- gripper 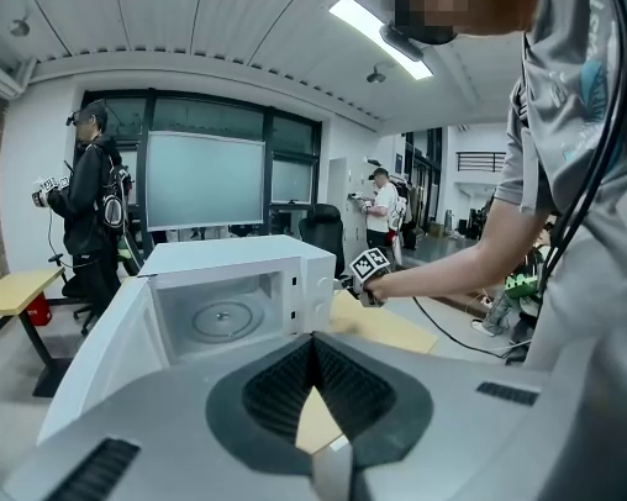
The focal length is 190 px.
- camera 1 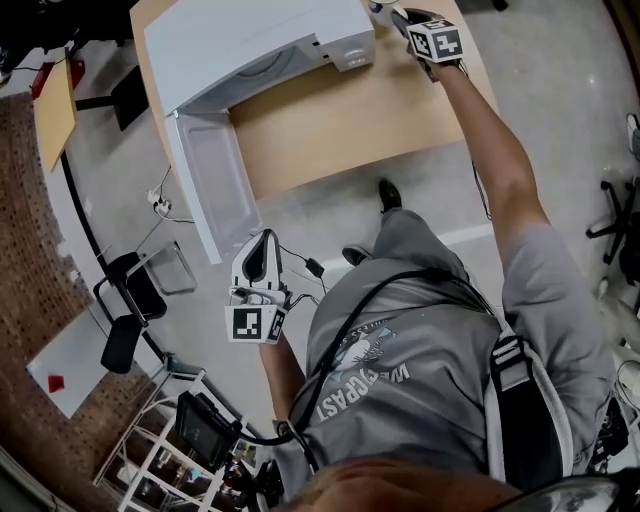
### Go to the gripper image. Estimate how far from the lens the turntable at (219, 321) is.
0.51m

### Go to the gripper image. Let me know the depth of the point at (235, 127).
2.40m

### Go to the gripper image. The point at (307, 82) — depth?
2.18m

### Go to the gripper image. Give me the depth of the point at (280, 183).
2.97m

